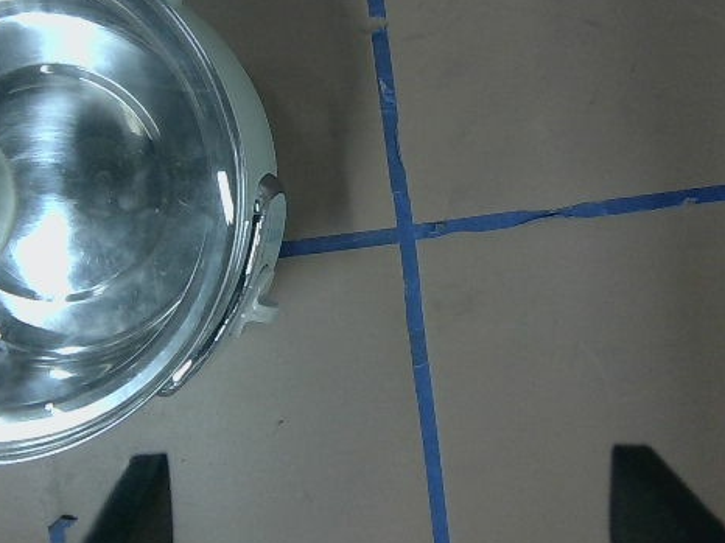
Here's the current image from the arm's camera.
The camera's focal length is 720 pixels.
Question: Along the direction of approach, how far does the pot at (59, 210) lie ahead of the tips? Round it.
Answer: 20 centimetres or so.

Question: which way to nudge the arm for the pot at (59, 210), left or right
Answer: For the pot at (59, 210), it's left.

